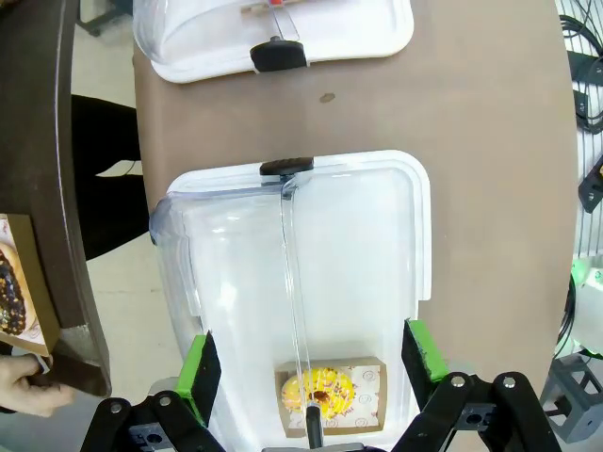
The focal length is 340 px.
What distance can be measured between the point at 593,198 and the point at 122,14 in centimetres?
166.4

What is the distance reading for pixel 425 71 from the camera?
1.156 feet

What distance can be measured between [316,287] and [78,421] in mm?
2371

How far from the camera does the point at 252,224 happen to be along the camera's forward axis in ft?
1.318

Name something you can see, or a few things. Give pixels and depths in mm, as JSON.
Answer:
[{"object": "yellow donut", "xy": [320, 394], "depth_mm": 420}, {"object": "chocolate donut", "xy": [12, 282], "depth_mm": 220}]

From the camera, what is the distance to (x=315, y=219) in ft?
1.297

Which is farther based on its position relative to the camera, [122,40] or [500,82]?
[122,40]

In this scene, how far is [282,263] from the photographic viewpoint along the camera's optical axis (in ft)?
1.347

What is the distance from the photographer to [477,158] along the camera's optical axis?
37.2 centimetres

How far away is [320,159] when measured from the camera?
1.176 ft

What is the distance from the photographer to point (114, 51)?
44.13 inches

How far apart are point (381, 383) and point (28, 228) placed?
455mm

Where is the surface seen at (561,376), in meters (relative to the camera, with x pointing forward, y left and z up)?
(1.296, -1.370, -0.766)

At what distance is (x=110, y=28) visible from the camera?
109.7 cm

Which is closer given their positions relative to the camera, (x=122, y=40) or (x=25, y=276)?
(x=25, y=276)

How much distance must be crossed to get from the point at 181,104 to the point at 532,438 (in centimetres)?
43.1

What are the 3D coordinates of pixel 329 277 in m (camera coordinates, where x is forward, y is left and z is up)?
(0.411, -0.035, -0.057)

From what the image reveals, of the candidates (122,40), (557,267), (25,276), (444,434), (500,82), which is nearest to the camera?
(444,434)
